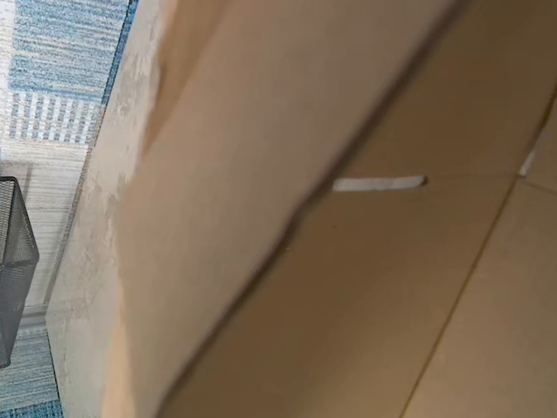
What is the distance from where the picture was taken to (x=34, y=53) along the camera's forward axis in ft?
1.40

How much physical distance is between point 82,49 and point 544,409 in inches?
18.31

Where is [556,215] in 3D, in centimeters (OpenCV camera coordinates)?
(8.5, 0.3, 17.5)

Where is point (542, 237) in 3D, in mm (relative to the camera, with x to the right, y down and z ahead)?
(82, 10, 177)

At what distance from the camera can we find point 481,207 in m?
0.18

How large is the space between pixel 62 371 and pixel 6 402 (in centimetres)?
14.6

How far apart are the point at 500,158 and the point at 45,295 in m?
0.78

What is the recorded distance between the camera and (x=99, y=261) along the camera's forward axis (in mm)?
512

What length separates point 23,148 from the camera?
503 millimetres

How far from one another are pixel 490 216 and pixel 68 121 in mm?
474

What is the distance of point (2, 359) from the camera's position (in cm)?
59.8

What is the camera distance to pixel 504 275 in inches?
7.27

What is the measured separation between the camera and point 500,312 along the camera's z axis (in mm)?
184

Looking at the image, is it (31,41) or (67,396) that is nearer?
(31,41)

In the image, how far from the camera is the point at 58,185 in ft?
1.88

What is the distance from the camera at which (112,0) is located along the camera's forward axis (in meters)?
0.43

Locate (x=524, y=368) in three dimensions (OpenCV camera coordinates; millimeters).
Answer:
(80, 52, 179)

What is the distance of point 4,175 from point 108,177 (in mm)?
176

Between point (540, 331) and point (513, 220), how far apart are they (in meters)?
0.04
